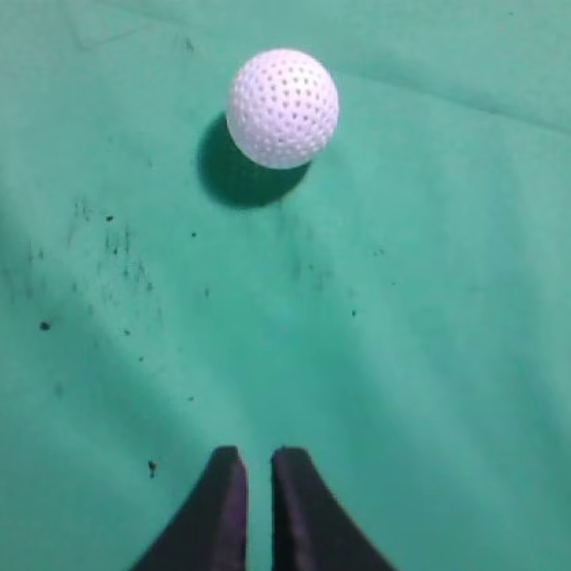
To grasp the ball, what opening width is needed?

Around 3.9 centimeters across.

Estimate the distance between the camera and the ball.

Depth: 22.6 centimeters.

